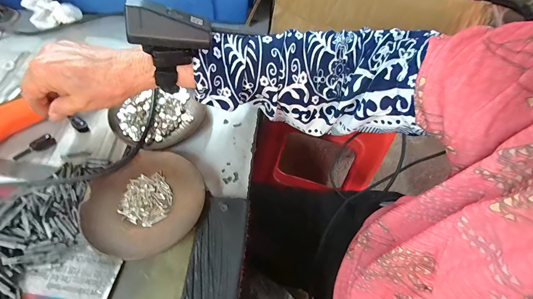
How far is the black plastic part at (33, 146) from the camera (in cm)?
31.1
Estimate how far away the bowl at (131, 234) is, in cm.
27.6
